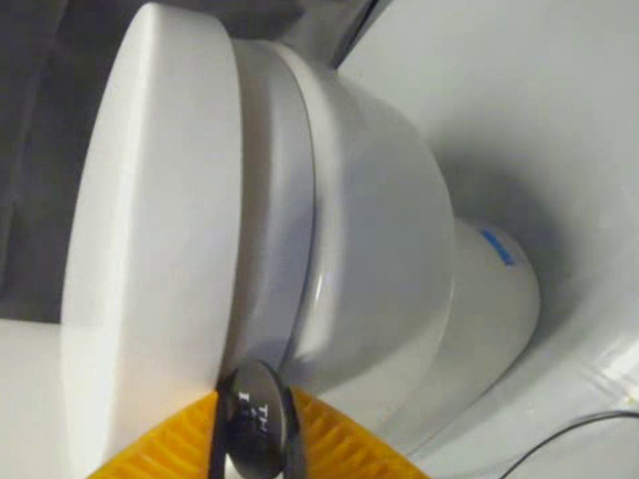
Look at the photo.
Let me know the depth of the surface at (305, 42). Around 90.5 cm.
Tell me how far it is between the surface at (530, 38) and the surface at (42, 20). About 86.2 cm apart.
Tell me how far it is between the surface at (545, 325) and the surface at (305, 42). Somewhere around 83.3 cm.
i need the depth for the surface at (545, 325) About 43.1 cm from the camera.
